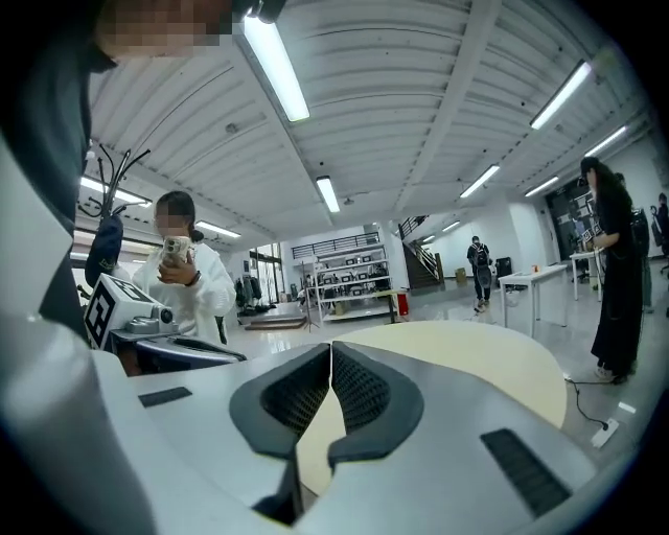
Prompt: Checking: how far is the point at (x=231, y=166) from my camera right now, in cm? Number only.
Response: 188.1

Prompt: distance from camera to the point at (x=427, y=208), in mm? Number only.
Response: 4109

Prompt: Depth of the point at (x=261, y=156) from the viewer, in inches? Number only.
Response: 73.3

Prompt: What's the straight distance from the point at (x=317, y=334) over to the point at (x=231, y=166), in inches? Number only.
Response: 139.3

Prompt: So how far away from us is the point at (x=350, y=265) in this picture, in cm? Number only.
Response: 403.8

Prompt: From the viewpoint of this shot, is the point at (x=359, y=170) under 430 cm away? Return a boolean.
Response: true

